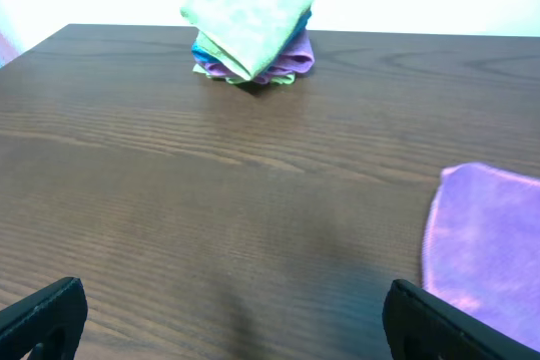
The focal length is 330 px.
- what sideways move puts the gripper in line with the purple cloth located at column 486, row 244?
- 8 inches right.
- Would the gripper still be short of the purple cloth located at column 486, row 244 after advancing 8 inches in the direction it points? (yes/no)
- No.
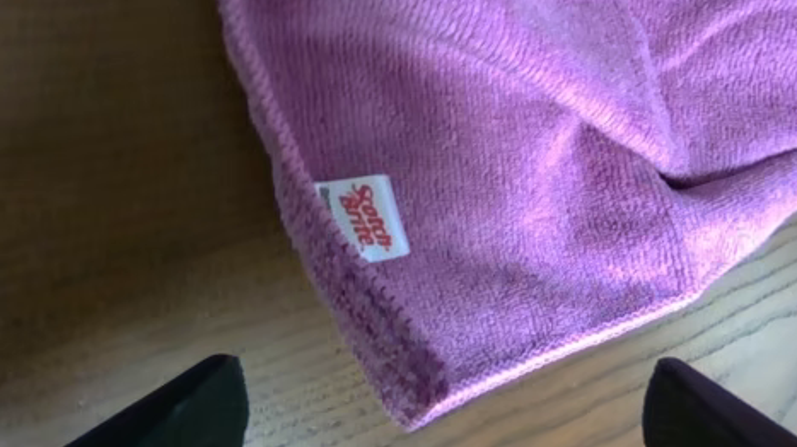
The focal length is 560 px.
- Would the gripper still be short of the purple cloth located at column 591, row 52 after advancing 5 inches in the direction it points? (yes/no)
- No.
